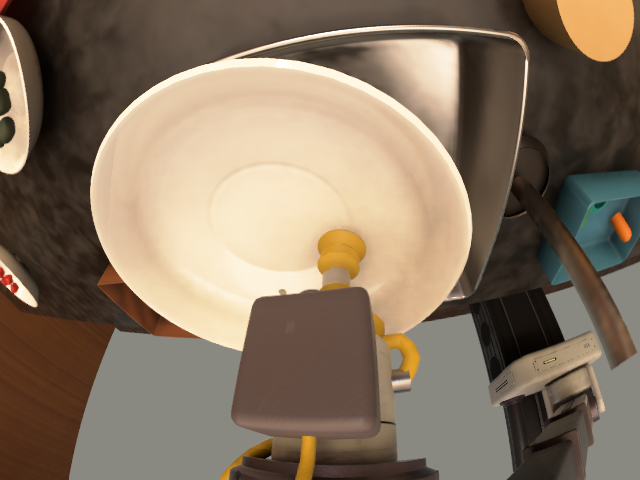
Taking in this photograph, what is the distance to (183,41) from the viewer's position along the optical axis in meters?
0.14

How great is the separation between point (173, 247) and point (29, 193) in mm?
383

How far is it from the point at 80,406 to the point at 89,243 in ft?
10.53

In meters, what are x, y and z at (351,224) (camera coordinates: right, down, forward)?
(0.015, -0.007, 0.126)

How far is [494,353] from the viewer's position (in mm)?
819

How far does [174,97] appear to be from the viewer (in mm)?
59

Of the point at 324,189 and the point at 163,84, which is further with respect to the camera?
the point at 324,189

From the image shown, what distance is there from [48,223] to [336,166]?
18.58 inches

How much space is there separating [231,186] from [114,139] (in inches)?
2.25

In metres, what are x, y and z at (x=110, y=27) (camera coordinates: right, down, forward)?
(-0.170, -0.172, 0.121)

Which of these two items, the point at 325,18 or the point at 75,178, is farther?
the point at 75,178

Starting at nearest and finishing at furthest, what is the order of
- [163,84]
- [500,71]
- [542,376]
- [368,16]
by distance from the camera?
[163,84]
[500,71]
[368,16]
[542,376]

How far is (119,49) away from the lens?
5.39 inches

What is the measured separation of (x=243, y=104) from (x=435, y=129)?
0.525 feet

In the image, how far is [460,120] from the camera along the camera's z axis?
0.17 metres

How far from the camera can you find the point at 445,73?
0.15 m

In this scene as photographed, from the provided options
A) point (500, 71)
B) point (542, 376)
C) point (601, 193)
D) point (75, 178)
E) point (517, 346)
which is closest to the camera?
point (500, 71)

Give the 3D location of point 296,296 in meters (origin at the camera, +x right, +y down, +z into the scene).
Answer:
(-0.006, 0.014, 0.068)

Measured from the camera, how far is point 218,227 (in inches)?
5.13

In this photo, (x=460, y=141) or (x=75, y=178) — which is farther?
(x=75, y=178)

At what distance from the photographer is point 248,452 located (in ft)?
0.22

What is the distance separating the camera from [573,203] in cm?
18.5

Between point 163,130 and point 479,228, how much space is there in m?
0.20
